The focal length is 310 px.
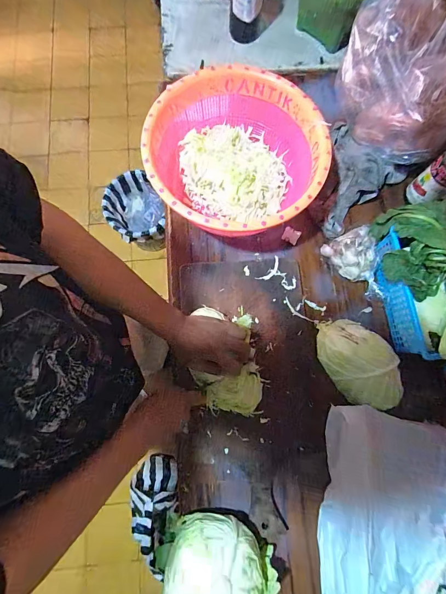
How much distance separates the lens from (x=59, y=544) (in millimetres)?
345

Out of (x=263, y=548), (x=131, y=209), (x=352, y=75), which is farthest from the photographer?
(x=131, y=209)

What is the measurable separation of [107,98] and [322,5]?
1.307m

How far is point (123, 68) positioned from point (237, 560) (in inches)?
80.41

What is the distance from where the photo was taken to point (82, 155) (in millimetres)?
1550

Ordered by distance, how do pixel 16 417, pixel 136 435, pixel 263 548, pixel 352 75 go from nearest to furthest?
pixel 16 417 < pixel 136 435 < pixel 263 548 < pixel 352 75

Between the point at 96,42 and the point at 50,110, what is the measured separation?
47.4 cm

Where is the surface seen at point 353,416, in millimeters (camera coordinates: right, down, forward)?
(228, 210, 535)

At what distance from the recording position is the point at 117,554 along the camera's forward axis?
112.9 cm

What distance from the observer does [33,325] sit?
263 mm

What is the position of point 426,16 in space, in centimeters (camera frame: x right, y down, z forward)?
(35.0, -48.4, 52.6)

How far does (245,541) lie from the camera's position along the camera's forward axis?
46.3cm

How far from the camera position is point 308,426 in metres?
0.557

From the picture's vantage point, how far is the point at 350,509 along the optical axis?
487 mm

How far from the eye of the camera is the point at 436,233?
0.524 m

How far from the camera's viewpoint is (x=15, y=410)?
27.7 centimetres

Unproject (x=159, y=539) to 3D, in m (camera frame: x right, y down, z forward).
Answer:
(-0.211, 0.802, 1.009)

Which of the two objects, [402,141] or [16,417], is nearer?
[16,417]

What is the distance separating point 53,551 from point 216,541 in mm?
227

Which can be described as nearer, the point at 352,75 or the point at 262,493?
the point at 262,493

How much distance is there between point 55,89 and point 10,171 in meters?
1.772

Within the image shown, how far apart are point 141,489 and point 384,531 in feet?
2.670

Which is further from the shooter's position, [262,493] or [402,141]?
[402,141]
